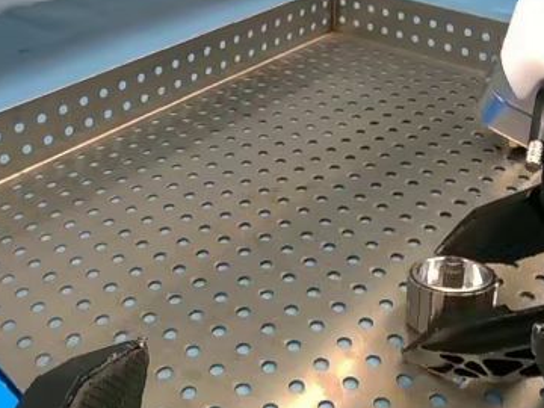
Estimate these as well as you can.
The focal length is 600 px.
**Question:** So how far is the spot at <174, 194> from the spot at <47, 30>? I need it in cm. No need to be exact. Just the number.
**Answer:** 31

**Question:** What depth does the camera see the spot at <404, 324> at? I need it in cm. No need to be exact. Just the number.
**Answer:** 24

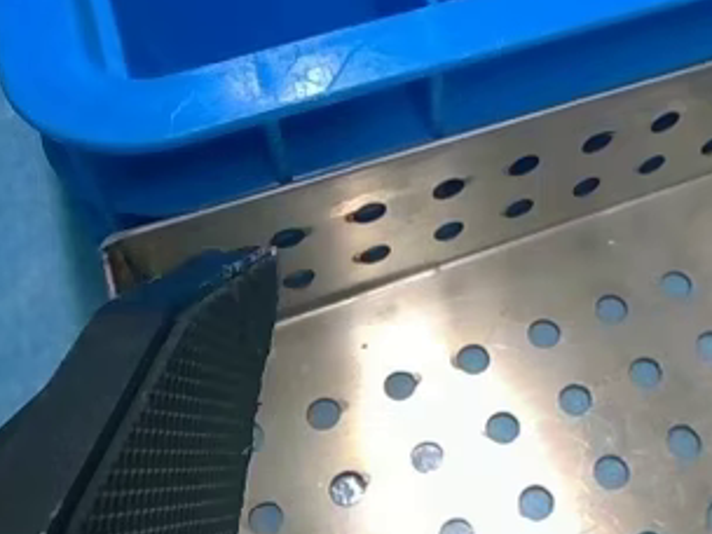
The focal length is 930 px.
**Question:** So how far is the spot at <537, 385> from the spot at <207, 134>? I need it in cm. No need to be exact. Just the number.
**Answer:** 8

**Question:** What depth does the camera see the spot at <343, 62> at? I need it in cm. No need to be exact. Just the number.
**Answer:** 15

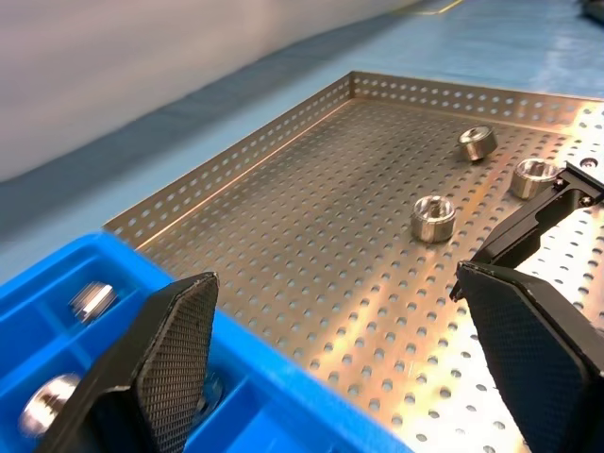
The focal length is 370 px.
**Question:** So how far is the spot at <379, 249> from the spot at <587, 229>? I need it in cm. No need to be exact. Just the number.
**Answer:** 16

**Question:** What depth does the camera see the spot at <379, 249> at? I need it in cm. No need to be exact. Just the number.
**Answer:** 30

